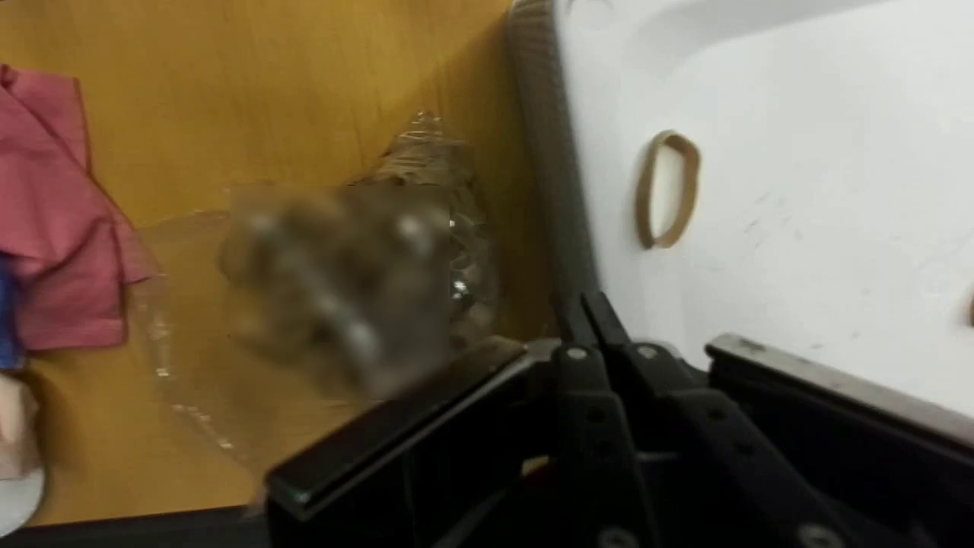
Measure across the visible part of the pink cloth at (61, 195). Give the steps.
Actual size ≈ 21.1 cm
Opposite edges: (35, 72), (93, 345)
Size in pixels = √((93 - 35)² + (345 - 72)²) = 279 px
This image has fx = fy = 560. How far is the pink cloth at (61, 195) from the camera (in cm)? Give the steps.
Depth = focal length · actual size / size in pixels = 560 · 21.1 / 279 = 42.4 cm
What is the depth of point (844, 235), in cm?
27.3
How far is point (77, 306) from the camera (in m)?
0.44
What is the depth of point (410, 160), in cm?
36.4
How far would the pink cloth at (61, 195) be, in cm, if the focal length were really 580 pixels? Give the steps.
Depth = focal length · actual size / size in pixels = 580 · 21.1 / 279 = 43.9 cm
